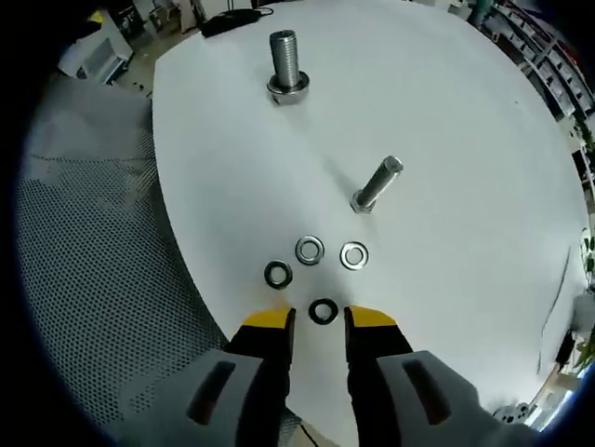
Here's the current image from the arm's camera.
Does the photo show a dark washer? (Y/N) Answer: Y.
Which of these two is further from the camera: the spot at pixel x=366, y=60, the spot at pixel x=455, y=264? Answer: The spot at pixel x=366, y=60.
What is the Euclidean distance between the spot at pixel x=331, y=239 and the spot at pixel x=446, y=209 in millimeters? No need to be exact. Answer: 99 mm.
